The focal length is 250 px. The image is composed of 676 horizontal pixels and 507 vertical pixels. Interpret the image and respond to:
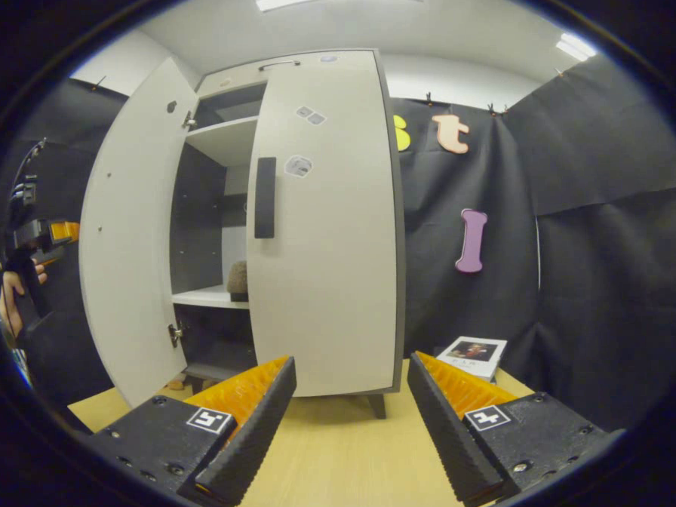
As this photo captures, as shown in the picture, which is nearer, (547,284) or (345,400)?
(345,400)

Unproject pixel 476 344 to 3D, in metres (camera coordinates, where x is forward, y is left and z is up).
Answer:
(0.591, -0.418, -0.309)

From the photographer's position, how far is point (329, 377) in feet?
1.26

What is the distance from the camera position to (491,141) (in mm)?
874

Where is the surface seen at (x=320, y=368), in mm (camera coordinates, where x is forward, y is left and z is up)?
(384, 33, -232)

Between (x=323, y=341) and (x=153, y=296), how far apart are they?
0.37 meters

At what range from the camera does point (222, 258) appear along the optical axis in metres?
0.72

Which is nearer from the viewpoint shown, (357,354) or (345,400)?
(357,354)

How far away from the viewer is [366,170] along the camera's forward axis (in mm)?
406

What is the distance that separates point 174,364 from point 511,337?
1247mm

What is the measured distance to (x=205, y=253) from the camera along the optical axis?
628 mm

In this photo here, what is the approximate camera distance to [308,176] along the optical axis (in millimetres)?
401

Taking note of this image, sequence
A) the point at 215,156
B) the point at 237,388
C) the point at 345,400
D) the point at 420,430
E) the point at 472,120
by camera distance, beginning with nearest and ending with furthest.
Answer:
1. the point at 237,388
2. the point at 420,430
3. the point at 345,400
4. the point at 215,156
5. the point at 472,120

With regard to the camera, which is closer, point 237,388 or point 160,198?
point 237,388

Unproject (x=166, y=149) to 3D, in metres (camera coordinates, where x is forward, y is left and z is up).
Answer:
(0.394, 0.393, 0.274)

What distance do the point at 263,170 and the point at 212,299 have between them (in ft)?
1.00

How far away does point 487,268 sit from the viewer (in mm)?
866

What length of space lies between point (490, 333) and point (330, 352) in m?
0.85

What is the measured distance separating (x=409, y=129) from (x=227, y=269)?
1017mm

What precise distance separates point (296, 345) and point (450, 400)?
1.132ft

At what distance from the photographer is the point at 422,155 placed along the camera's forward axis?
92.7cm

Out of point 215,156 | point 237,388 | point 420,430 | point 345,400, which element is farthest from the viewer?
point 215,156

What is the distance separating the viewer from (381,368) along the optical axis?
391mm
